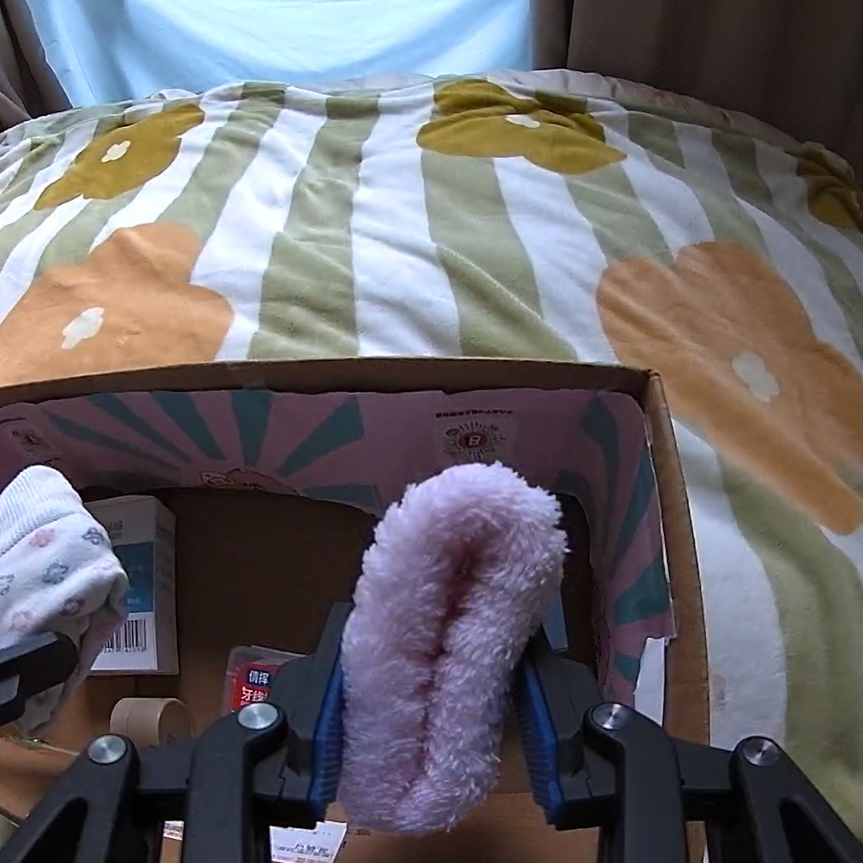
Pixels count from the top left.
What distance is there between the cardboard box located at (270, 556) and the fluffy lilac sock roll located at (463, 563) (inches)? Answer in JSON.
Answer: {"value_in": 6.5}
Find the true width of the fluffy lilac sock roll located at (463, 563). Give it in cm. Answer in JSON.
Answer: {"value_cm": 3.2}
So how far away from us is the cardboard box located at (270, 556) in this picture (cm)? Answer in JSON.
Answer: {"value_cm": 23.6}
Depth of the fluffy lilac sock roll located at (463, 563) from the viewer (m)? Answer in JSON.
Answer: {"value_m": 0.094}
